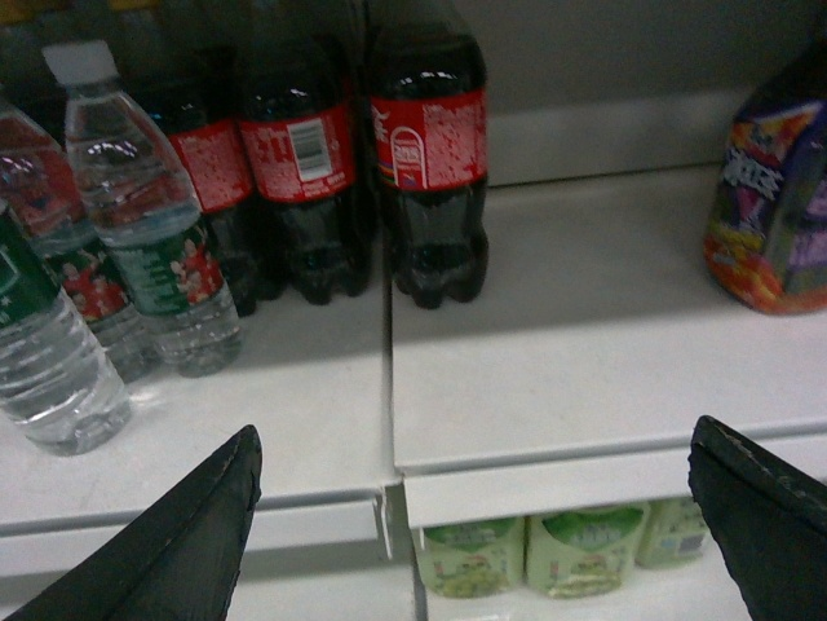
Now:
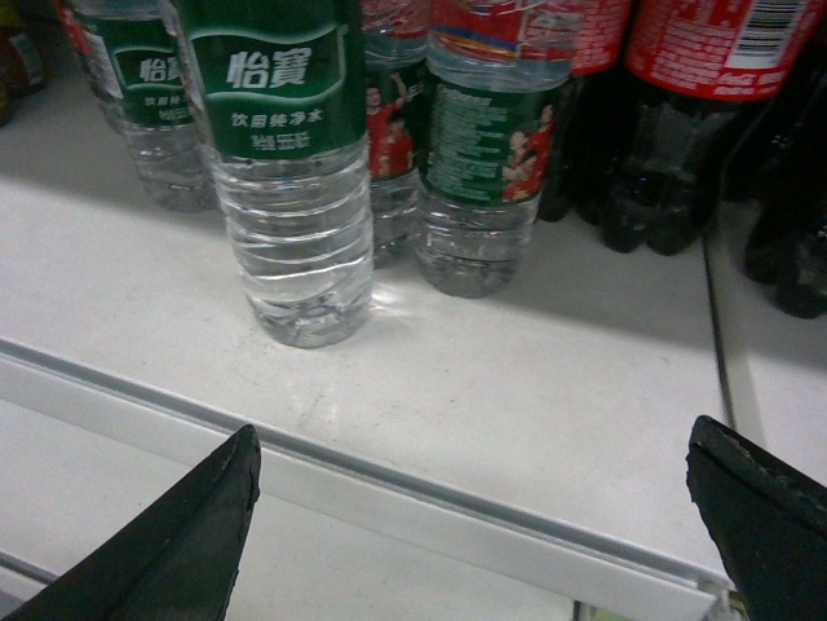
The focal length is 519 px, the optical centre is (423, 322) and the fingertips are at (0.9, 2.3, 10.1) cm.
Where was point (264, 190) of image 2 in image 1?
out of view
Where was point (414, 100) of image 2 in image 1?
[105, 260]
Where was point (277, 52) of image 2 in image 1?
out of view
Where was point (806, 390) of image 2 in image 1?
[427, 354]
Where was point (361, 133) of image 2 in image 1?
[53, 297]
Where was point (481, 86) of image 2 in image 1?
[132, 243]
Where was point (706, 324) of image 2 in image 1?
[377, 334]
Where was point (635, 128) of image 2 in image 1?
[285, 226]
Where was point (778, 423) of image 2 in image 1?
[405, 382]
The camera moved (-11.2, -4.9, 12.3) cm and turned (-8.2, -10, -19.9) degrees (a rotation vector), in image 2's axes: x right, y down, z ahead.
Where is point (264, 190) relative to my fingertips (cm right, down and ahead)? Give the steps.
Same point in image 1: out of view, so can't triangulate
Estimated depth ≈ 18.8 cm
Right of the camera = (x − centre x) × depth ÷ focal length = (264 − 423) × 18.8 ÷ 519 = -5.8 cm
Down from the camera = (y − centre y) × depth ÷ focal length = (190 − 322) × 18.8 ÷ 519 = -4.8 cm
From the fingertips = (right, down, depth) − fingertips = (-5.8, -4.8, 18.8) − (0.9, 2.3, 10.1) = (-6.7, -7.1, 8.7) cm
Between the fingers? no
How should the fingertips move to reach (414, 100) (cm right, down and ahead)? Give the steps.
Same point in image 1: (105, 260)
Lens distortion: small
Corrected for the turn = (105, 260) rotated by (8.2, 10, 19.9) degrees = (257, 106)
Parallax in x = 257 − 414 = -157 px
Pixels from centre = 257 − 423 = -166 px
Depth = (focal length × move right − pixels from centre × move ahead) ÷ parallax = (519 × (-11.2) − (-166) × 12.3) ÷ (-157) = (-5812.8 − (-2041.8)) ÷ (-157) = -3771 ÷ (-157) = 24.0 cm
Right of the camera ≈ -0.5 cm
Down from the camera ≈ -10.4 cm
From the fingertips = (right, down, depth) − fingertips = (-0.5, -10.4, 24.0) − (0.9, 2.3, 10.1) = (-1.4, -12.7, 13.9) cm
Between the fingers? no
